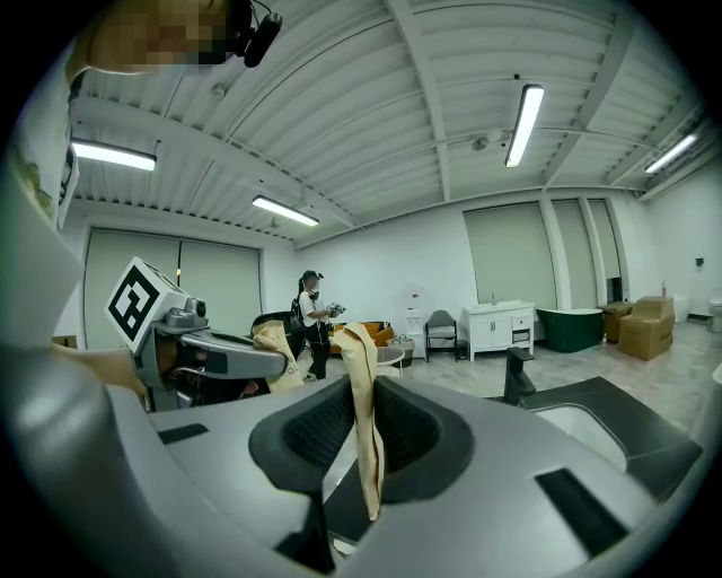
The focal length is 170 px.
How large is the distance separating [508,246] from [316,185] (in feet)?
11.916

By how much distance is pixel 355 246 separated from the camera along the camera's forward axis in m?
3.908

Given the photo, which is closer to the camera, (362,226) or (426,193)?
(426,193)

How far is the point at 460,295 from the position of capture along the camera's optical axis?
9.697 feet

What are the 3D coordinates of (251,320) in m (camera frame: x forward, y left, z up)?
(3.634, 2.686, -0.689)

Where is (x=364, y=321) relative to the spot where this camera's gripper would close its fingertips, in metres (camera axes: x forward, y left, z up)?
(3.727, -0.047, -0.627)

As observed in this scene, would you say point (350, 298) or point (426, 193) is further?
point (350, 298)

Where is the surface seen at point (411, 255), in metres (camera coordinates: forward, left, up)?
(3.366, -0.977, 0.725)

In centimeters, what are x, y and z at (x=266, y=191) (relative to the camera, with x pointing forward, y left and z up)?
(229.6, 154.4, 160.3)

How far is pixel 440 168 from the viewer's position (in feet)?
6.637

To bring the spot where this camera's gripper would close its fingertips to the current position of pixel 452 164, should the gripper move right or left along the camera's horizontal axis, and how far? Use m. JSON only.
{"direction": "right", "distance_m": 1.413}

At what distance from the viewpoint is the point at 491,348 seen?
229.0 centimetres

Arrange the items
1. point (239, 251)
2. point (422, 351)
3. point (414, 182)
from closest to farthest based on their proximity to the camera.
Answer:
point (414, 182) < point (422, 351) < point (239, 251)

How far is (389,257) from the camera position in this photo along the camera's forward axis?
3560mm

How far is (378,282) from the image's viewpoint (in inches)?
144.69

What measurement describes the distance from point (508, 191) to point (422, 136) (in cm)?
209.8

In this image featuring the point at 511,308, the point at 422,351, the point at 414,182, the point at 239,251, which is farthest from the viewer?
the point at 239,251

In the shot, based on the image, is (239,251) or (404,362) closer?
(404,362)

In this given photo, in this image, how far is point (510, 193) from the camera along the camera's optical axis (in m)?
2.497

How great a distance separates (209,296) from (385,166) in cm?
410.5

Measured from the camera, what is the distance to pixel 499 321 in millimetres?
2229

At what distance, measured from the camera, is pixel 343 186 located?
2604mm

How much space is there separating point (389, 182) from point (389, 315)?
8.421 ft

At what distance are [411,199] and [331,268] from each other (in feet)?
7.966

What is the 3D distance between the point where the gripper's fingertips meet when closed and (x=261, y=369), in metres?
0.098

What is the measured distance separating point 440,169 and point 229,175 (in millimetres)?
3058

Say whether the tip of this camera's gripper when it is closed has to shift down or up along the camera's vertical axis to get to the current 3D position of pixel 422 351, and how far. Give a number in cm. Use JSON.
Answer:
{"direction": "down", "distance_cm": 107.7}
